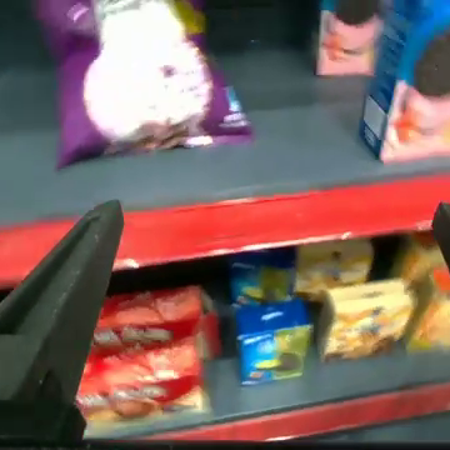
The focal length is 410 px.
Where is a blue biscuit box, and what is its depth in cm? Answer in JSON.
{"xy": [274, 326], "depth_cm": 56.5}
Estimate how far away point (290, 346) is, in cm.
59.0
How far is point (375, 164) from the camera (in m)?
0.34
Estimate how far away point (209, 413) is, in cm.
60.8
